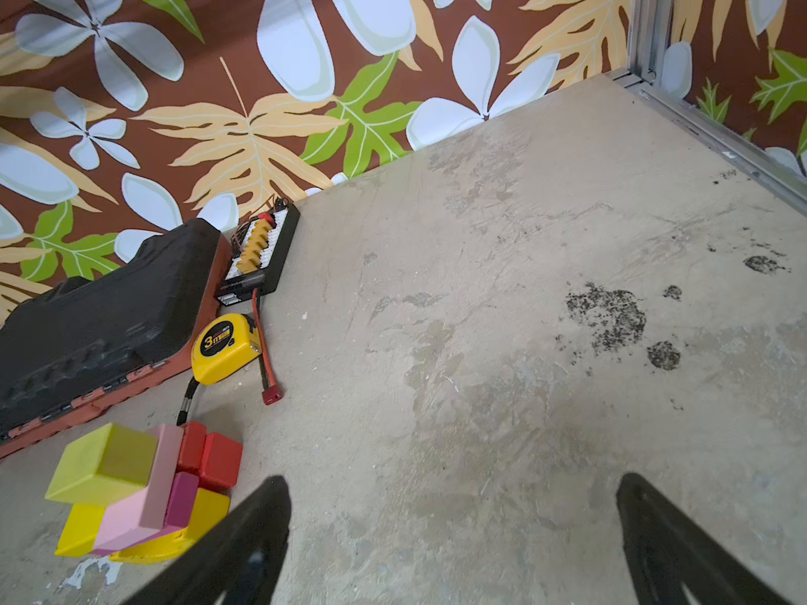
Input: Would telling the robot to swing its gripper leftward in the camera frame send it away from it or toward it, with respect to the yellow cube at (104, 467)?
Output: toward it
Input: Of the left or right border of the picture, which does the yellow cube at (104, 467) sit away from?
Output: right
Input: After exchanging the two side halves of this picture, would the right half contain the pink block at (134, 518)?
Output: yes
